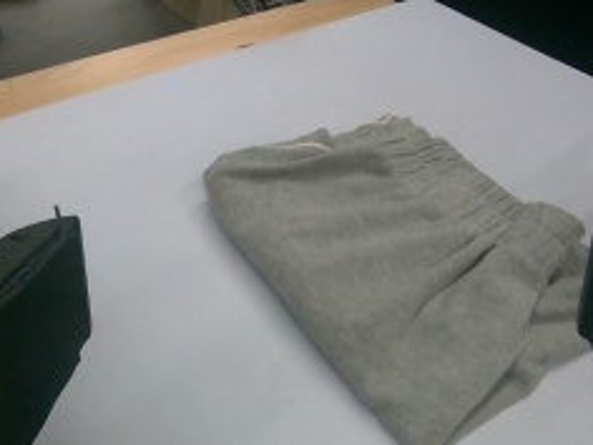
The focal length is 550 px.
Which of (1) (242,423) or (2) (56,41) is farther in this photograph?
(2) (56,41)

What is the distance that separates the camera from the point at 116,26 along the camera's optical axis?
1.90 meters

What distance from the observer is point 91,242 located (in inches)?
13.83

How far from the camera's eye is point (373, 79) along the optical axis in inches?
20.91

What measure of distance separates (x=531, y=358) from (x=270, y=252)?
163 mm

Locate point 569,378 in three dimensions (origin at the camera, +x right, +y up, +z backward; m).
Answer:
(0.152, -0.087, -0.310)

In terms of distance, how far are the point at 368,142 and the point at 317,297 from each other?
157 millimetres

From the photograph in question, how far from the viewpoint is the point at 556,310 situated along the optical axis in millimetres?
337

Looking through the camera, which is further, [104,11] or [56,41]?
[104,11]

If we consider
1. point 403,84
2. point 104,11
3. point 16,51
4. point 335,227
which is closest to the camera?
point 335,227

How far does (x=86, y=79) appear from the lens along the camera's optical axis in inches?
20.75

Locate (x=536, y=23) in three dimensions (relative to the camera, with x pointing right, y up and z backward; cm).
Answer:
(54.3, 45.0, -122.7)

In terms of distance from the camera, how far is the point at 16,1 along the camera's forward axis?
1991mm

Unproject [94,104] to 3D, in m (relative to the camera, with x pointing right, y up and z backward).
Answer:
(-0.175, 0.102, -0.462)

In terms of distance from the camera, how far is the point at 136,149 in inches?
16.66

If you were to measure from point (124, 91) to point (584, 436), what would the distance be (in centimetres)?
42.3

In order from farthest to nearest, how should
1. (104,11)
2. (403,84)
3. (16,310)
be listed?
(104,11)
(403,84)
(16,310)

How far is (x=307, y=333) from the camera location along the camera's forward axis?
0.31m

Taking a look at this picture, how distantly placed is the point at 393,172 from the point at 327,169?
0.05 meters

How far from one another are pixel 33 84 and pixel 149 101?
0.437ft

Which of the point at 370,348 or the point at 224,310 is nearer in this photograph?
the point at 370,348

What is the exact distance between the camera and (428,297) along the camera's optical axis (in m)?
0.31

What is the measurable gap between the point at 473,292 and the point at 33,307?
296 mm
